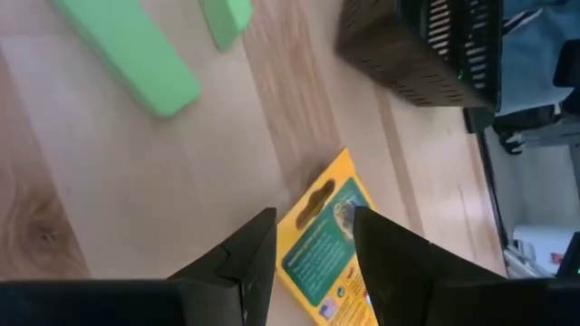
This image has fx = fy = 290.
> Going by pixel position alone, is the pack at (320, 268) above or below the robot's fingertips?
Below
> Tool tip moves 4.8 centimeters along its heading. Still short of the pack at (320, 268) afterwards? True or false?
False
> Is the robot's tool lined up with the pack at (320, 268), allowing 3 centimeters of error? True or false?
False
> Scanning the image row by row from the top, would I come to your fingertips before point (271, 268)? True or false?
True
